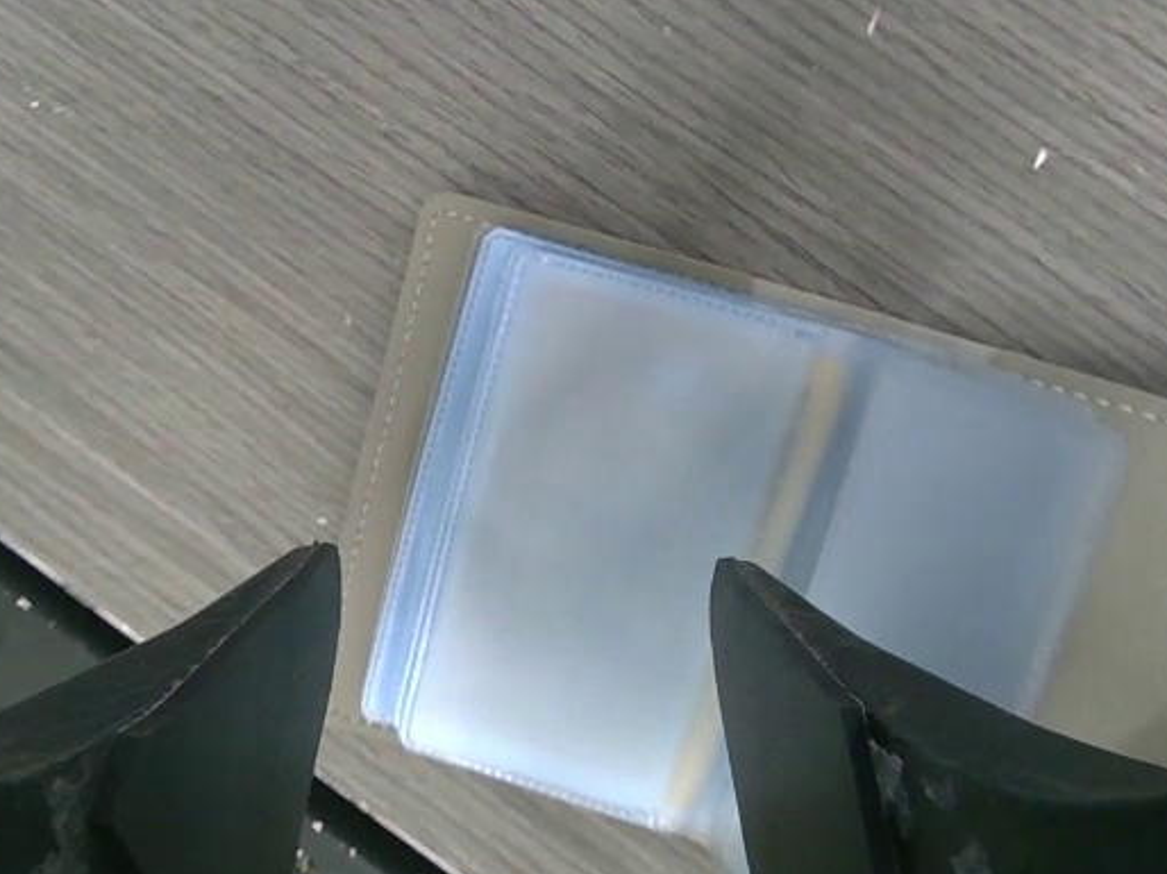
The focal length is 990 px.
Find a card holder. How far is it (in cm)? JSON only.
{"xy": [673, 430], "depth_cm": 16.6}
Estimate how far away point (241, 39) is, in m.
0.175
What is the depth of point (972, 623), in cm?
16.1
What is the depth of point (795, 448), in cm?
16.2
